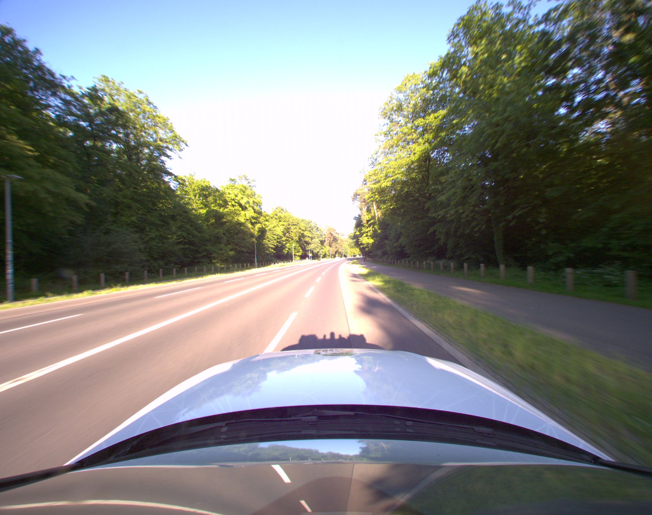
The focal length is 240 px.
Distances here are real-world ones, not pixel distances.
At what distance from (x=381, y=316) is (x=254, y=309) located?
3740mm

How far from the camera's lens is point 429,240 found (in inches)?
884

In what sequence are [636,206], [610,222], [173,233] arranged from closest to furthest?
[610,222], [636,206], [173,233]

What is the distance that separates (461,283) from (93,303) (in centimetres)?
1547

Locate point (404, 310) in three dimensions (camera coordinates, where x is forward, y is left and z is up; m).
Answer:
(6.97, -2.12, -1.54)

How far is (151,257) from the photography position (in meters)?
22.5

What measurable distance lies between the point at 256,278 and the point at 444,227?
14.1m

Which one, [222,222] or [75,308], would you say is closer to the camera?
[75,308]

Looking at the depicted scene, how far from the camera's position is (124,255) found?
58.4 feet

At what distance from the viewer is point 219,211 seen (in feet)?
122

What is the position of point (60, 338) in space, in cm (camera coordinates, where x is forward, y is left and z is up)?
(487, 539, -163)

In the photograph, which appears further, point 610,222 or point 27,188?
point 27,188

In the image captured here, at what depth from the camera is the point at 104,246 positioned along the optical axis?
17.3 meters

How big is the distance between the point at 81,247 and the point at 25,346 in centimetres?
1736

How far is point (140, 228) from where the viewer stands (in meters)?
23.5

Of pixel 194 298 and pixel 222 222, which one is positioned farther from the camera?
pixel 222 222

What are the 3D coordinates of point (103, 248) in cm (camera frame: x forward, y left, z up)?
(1792, 1670, 53)

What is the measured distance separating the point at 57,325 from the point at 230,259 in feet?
103

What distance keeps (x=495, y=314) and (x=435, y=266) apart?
1472 centimetres

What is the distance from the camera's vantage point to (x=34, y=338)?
194 inches

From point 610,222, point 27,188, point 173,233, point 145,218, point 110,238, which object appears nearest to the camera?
point 610,222

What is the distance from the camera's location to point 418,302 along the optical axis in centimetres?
751

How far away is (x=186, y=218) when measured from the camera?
28.3 metres
